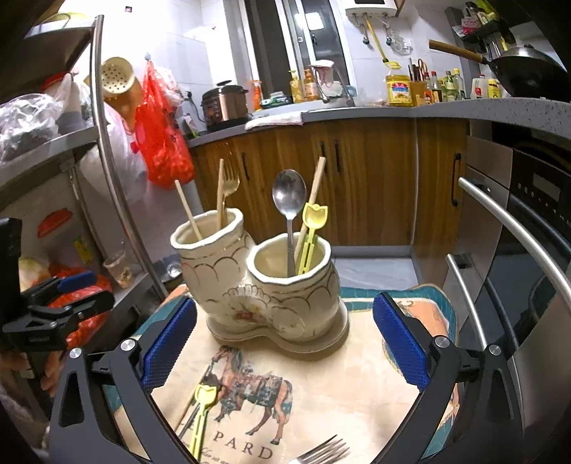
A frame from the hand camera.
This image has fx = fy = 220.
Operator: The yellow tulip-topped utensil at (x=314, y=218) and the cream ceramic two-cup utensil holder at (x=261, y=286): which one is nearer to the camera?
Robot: the cream ceramic two-cup utensil holder
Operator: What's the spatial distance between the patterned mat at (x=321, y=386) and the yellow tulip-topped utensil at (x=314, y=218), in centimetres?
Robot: 17.8 centimetres
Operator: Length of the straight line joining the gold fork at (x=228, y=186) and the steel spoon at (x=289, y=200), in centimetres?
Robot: 7.4 centimetres
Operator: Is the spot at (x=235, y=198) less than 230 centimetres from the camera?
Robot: yep
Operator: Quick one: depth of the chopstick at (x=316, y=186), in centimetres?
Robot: 22.6 centimetres
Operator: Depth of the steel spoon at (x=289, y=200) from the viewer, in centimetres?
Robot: 23.2 centimetres
